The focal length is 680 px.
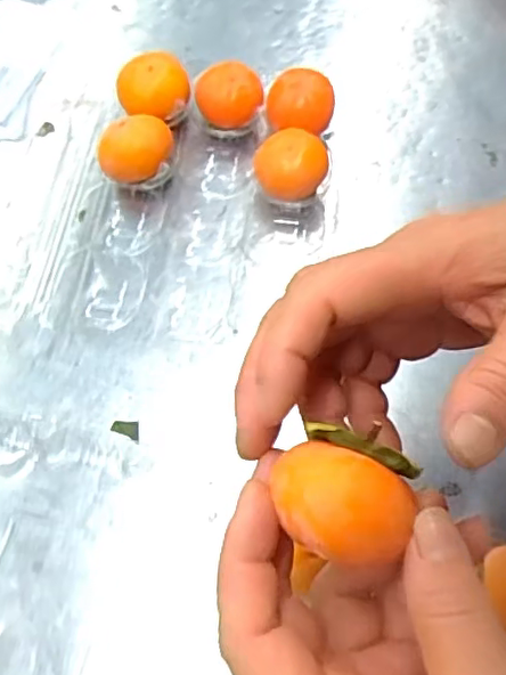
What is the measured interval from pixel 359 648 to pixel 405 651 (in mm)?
15

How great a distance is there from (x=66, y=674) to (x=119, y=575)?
2.10 inches

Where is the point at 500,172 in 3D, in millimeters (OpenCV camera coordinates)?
(175, -116, 472)

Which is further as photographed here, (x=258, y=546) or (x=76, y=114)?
(x=76, y=114)

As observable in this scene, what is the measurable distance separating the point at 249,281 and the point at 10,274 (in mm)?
158

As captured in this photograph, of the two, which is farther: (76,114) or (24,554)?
(76,114)

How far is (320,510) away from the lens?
194mm

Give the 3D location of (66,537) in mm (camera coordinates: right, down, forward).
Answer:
(-104, 112, 386)

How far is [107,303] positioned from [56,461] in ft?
0.340

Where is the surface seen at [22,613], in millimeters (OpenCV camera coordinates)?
(-123, 148, 369)

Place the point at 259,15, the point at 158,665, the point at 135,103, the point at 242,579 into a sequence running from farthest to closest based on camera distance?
the point at 259,15, the point at 135,103, the point at 158,665, the point at 242,579

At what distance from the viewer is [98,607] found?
371mm

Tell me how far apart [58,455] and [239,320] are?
13.6 centimetres

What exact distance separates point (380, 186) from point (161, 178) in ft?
0.500

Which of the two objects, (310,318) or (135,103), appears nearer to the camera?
(310,318)

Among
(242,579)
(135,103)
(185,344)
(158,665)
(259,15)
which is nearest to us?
(242,579)

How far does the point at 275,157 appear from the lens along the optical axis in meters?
0.438

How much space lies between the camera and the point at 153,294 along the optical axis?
44.1cm

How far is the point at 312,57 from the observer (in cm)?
52.1

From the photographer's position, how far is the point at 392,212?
0.465m

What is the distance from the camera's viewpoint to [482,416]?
7.66 inches

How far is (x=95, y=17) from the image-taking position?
1.794 feet

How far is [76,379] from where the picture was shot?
42.3 cm
